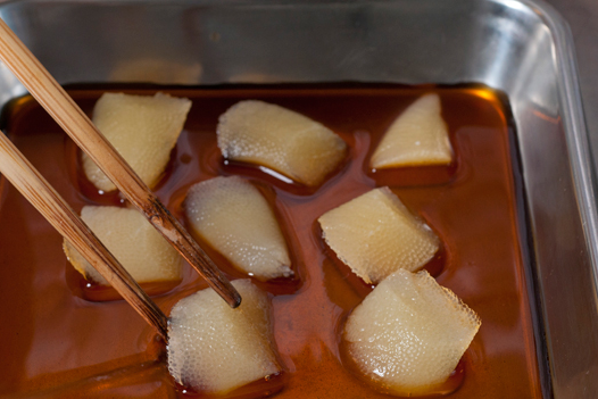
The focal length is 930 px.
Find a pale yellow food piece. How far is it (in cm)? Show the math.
Position in the image: (409, 333)
Endpoints: (350, 356), (471, 309)
Size in the image = √((471 − 350)² + (356 − 309)²) = 130 px
Physical size ≈ 3.8 cm
Distance from the camera = focal length × physical size / size in the image = 930 × 3.8 / 130 = 27.2 cm
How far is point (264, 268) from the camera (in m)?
0.292
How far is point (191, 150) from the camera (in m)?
0.325
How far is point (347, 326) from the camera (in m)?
0.284
